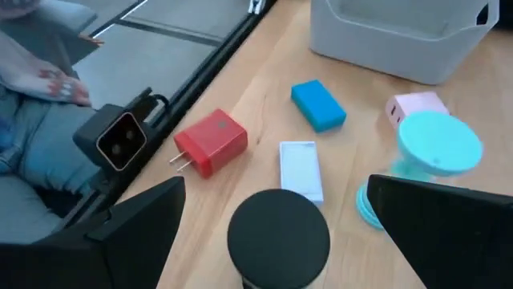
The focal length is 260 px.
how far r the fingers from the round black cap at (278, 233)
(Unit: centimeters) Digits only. 2.2
